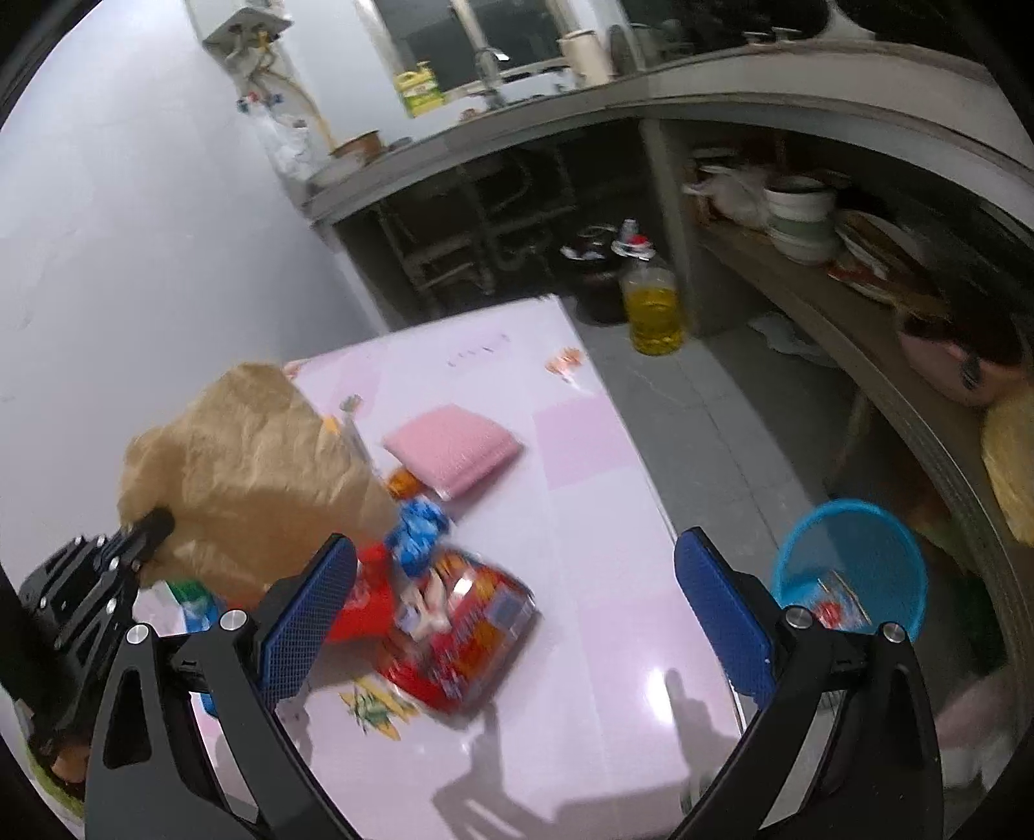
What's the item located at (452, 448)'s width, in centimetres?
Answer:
8.1 centimetres
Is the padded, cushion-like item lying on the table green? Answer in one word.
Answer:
Pink
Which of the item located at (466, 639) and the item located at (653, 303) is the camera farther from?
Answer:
the item located at (653, 303)
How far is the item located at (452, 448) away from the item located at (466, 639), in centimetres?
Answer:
17.1 centimetres
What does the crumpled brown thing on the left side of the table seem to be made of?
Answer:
Brown paper
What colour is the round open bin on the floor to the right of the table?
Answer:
The bin is blue.
